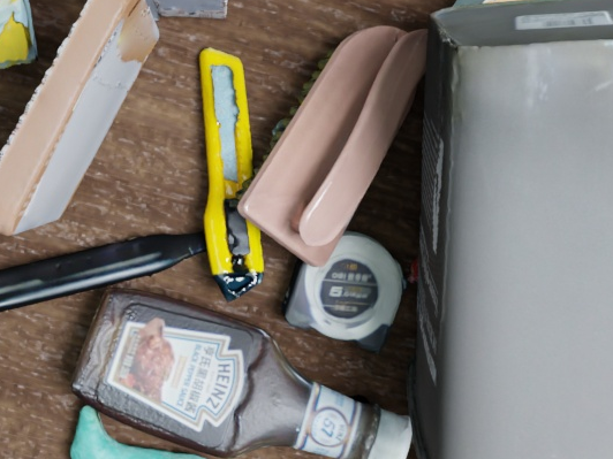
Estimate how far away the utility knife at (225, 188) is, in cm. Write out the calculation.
Edge pixels: (211, 48), (238, 297)
True size parallel to the image plane ≈ 14.9 cm
Size in the image = √((238 - 211)² + (297 - 48)²) = 250 px
Focal length ≈ 1060 px
Depth = focal length · true size / size in the image = 1060 · 14.9 / 250 = 63.2 cm
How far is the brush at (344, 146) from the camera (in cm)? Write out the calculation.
Edge pixels: (422, 29), (288, 251)
True size parallel to the image plane ≈ 14.8 cm
Size in the image = √((422 - 288)² + (251 - 29)²) = 259 px
Depth = focal length · true size / size in the image = 1060 · 14.8 / 259 = 60.6 cm
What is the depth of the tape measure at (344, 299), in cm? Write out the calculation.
Edge pixels: (296, 269), (400, 303)
True size parallel to the image plane ≈ 6.5 cm
Size in the image = √((400 - 296)² + (303 - 269)²) = 109 px
Depth = focal length · true size / size in the image = 1060 · 6.5 / 109 = 63.2 cm
